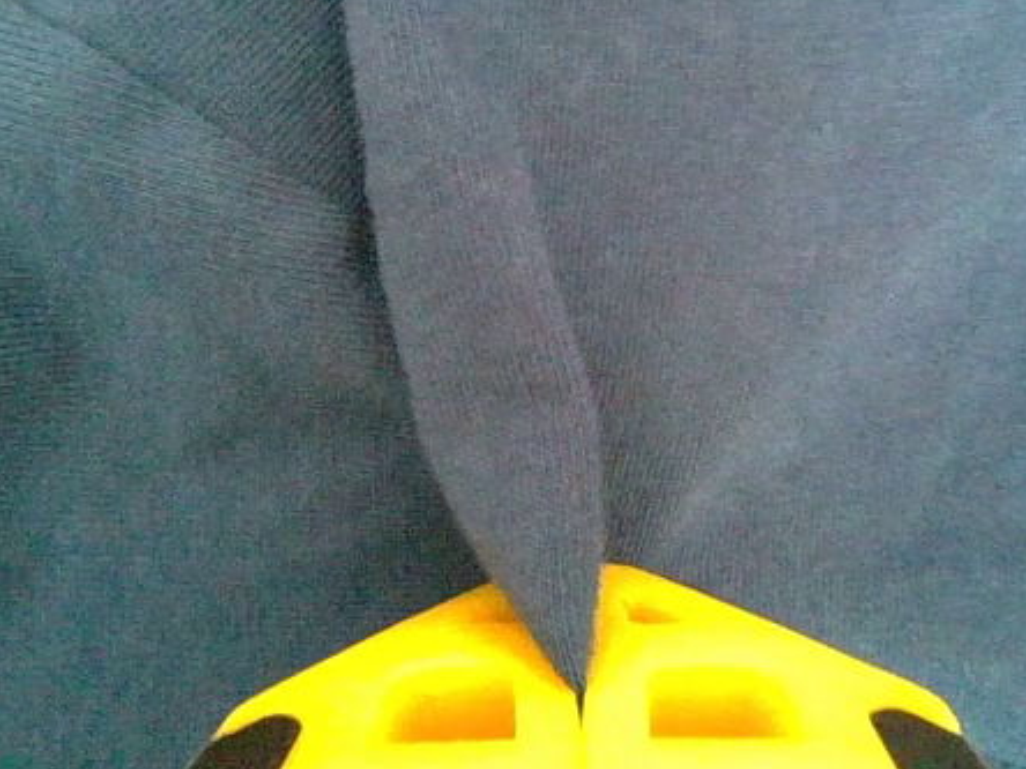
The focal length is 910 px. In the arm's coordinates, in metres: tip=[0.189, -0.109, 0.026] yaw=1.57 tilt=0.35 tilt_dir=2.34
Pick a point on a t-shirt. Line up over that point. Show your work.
T-shirt: at (888, 178)
Where the gripper would land: (577, 607)
Offset right in the picture ≈ 0.035 m
Offset up in the picture ≈ 0.043 m
Picture right, in the arm's axes = (cos(yaw), sin(yaw)) = (cos(1.57), sin(1.57)) = (0.001, 1.000)
Picture up, in the arm's axes = (-sin(yaw), cos(yaw)) = (-1.000, 0.001)
Move = offset right · picture right + offset up · picture up = 0.035 · (0.001, 1.000) + 0.043 · (-1.000, 0.001) = (-0.043, 0.035) m
New position = tip + move = (0.189, -0.109) + (-0.043, 0.035) = (0.146, -0.074) m
Length of the move = √((-0.043)² + 0.035²) = 0.055 m
Already lined up (within 0.02 m)? 0.055 ≥ 0.02, so no
